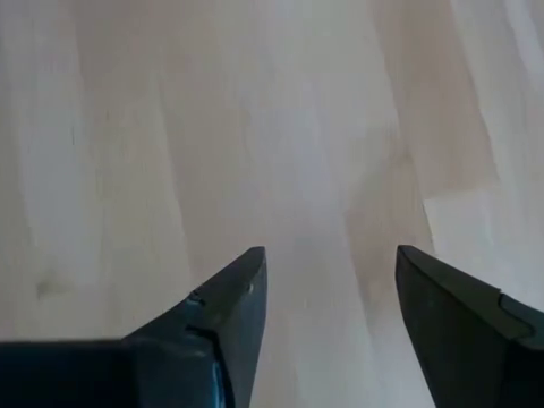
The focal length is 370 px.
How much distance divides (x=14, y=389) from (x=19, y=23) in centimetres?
28.6

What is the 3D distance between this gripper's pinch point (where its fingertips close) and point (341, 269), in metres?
0.106

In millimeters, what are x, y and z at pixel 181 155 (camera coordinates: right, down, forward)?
(-54, -29, 227)

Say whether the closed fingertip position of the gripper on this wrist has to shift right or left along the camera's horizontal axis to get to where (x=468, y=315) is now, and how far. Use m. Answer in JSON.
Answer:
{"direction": "right", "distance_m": 0.020}

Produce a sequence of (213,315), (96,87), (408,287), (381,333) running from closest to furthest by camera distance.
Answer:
(213,315), (408,287), (381,333), (96,87)

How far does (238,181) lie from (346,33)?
0.114 m

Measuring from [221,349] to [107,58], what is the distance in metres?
0.232

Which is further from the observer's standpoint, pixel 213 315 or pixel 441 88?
pixel 441 88

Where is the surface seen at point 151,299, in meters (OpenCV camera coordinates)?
(-0.070, 0.056, 0.219)

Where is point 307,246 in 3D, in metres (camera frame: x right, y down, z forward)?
(0.021, 0.025, 0.214)

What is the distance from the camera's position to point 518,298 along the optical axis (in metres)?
0.199

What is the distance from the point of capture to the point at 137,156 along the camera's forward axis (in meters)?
0.230

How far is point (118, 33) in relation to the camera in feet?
0.789

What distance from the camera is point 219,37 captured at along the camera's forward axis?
0.233 m

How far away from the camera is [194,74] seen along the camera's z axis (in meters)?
0.232

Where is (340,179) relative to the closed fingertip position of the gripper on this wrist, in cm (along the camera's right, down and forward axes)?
(2.4, -3.2, 10.8)

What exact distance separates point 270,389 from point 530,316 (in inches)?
6.84

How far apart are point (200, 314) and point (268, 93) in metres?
0.182

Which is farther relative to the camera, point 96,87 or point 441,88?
point 96,87

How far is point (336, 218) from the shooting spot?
0.214 metres

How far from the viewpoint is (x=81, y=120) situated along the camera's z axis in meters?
0.236

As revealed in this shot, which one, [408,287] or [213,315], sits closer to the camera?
[213,315]

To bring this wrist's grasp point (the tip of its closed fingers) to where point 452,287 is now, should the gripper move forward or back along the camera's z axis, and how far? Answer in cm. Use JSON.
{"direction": "back", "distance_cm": 3.3}

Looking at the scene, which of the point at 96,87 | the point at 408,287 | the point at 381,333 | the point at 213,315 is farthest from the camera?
the point at 96,87

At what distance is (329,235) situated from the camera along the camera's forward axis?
8.39 inches

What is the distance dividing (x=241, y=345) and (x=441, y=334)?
0.043m

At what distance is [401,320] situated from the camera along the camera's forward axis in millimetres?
204
